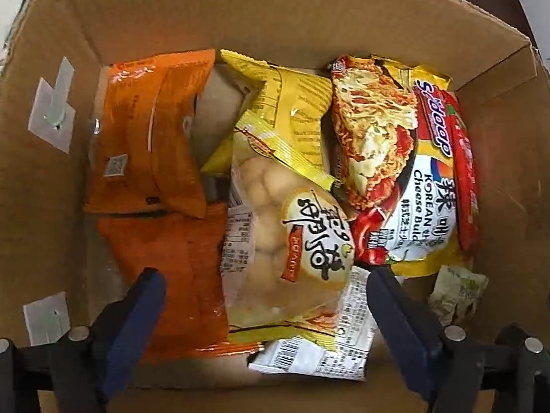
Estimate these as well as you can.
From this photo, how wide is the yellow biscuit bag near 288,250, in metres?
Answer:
0.061 m
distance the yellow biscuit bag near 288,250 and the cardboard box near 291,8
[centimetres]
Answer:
13.0 cm
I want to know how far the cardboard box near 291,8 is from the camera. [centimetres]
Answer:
15.2 cm
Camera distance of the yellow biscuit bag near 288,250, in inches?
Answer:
5.2 in
